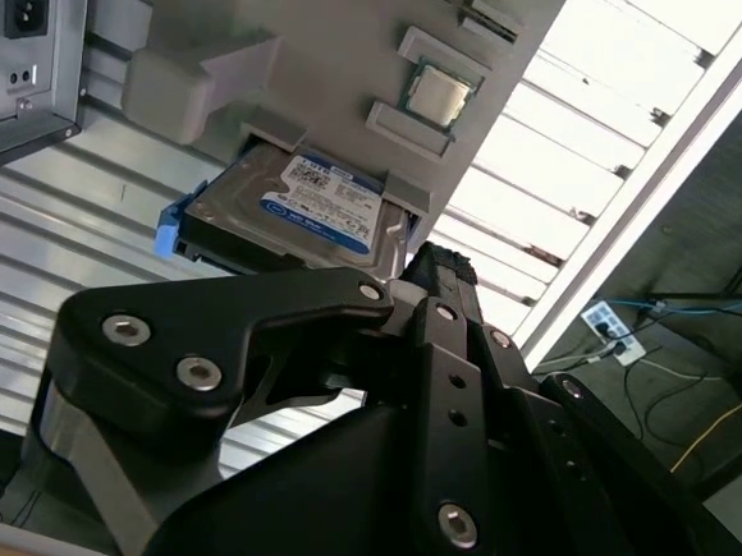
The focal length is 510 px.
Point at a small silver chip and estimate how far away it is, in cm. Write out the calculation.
Location: (436, 96)
Endpoints: (412, 84), (462, 109)
Size in the image = √((462 - 412)² + (109 - 84)²) = 56 px
Real size ≈ 3.5 cm
Depth = focal length · real size / size in the image = 510 · 3.5 / 56 = 31.9 cm
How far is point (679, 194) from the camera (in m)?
1.208
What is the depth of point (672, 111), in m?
0.329
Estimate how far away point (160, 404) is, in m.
0.065
